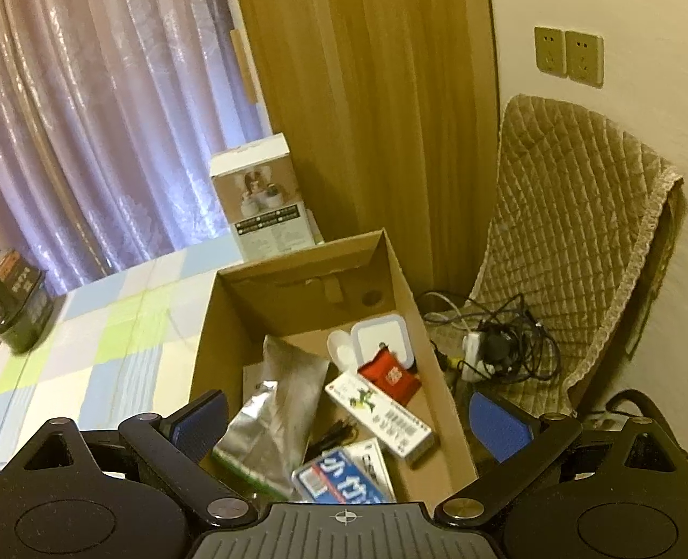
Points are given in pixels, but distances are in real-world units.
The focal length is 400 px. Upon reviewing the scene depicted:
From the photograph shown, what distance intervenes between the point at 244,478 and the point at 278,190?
45.1 centimetres

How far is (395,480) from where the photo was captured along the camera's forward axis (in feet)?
1.177

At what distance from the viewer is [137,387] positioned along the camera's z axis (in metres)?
0.531

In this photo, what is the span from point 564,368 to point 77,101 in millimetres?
1791

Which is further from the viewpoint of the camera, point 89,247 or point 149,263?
point 89,247

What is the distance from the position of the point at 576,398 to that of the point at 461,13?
0.815 metres

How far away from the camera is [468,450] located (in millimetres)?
245

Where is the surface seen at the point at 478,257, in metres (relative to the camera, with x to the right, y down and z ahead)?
(0.366, -0.061, 1.061)

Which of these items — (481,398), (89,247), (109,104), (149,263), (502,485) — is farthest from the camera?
(89,247)

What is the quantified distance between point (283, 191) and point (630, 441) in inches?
24.60

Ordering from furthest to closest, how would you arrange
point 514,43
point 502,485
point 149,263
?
point 149,263, point 514,43, point 502,485

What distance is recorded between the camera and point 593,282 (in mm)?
584

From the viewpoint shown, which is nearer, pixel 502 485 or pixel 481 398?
pixel 502 485

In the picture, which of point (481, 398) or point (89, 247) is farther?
point (89, 247)

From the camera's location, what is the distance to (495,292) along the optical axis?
3.008 feet

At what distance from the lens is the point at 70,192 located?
136.5 cm

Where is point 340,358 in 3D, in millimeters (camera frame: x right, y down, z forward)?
(-4, 97, 493)

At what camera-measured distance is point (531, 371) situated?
2.512ft

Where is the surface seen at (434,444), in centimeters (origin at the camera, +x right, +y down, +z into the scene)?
(9.3, 16.7, 38.0)

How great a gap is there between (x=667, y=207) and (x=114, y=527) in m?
0.648

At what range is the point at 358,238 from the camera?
0.473 m

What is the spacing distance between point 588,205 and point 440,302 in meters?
0.534

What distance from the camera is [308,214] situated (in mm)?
707
